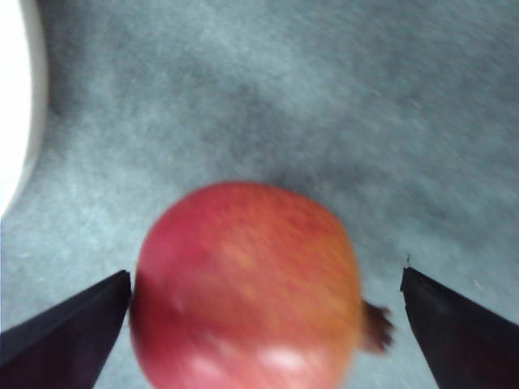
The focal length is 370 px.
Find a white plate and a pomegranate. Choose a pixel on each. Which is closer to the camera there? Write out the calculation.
White plate: pixel (16, 97), depth ≈ 14.9 cm
Pomegranate: pixel (243, 284), depth ≈ 9.7 cm
Comparison: 9.7 < 14.9
Closer: pomegranate
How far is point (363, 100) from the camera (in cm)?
13.6
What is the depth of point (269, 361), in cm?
9.1
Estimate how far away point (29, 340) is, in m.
0.078
